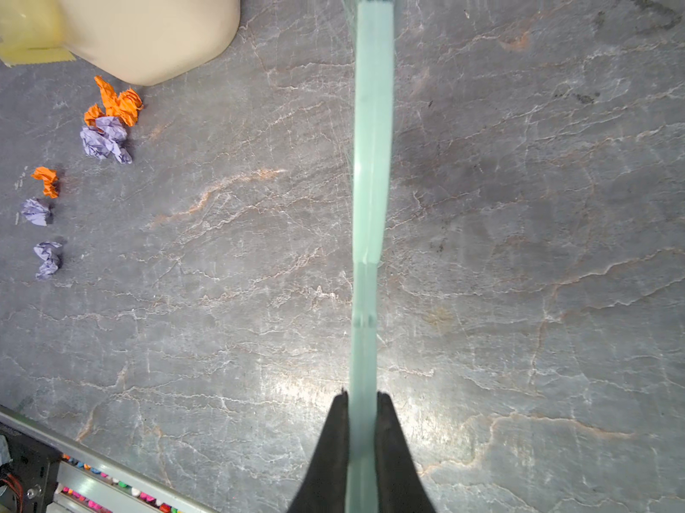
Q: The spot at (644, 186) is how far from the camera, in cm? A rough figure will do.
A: 18 centimeters
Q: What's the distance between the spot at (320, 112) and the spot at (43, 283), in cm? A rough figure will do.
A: 42 centimeters
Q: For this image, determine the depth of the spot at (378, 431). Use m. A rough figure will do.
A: 0.08 meters
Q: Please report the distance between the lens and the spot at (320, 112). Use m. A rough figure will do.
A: 0.27 meters
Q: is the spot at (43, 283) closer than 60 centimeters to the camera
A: yep
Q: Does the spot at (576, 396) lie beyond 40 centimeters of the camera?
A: nope
